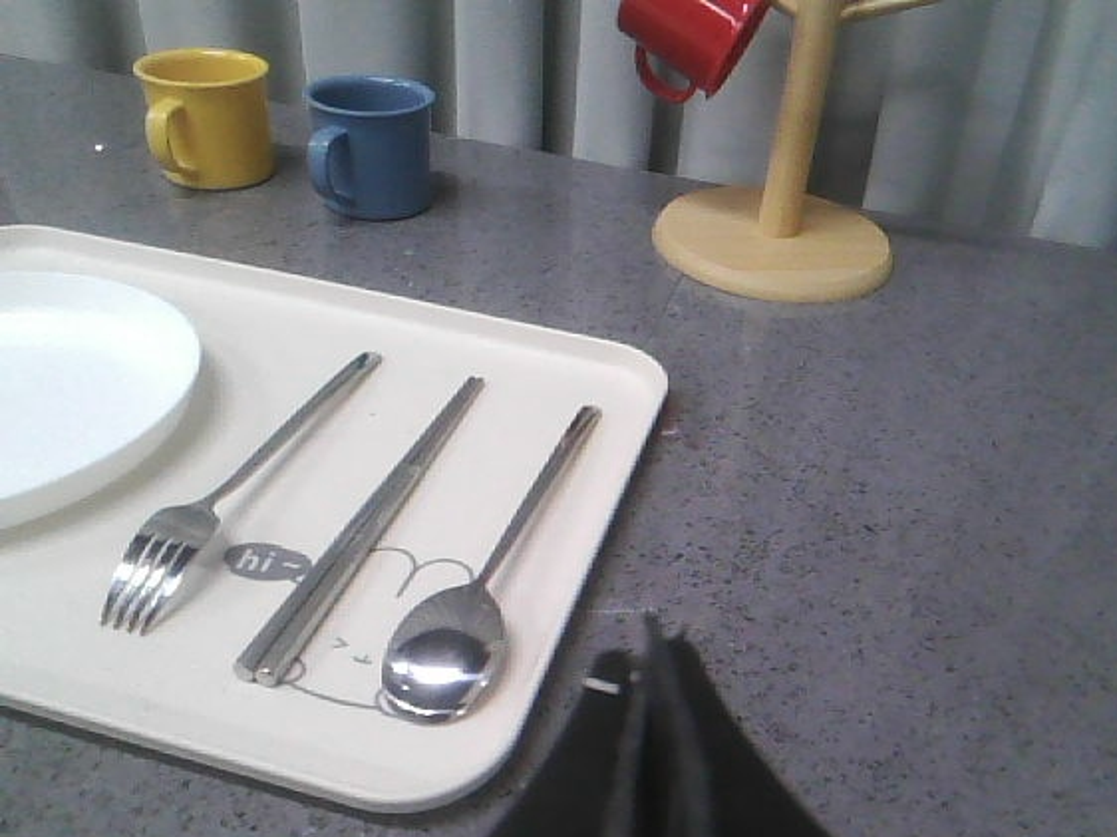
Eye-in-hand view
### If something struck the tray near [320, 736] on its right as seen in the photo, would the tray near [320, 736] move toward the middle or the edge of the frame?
the edge

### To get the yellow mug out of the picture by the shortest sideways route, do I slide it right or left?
left

